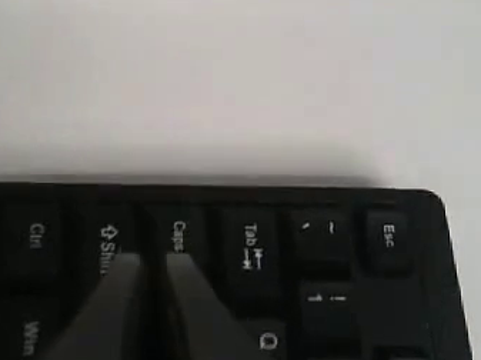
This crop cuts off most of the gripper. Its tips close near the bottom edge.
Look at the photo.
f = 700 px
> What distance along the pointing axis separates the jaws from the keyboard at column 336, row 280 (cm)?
Something like 6 centimetres.
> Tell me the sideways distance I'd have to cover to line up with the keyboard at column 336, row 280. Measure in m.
Looks like 0.05 metres to the right.
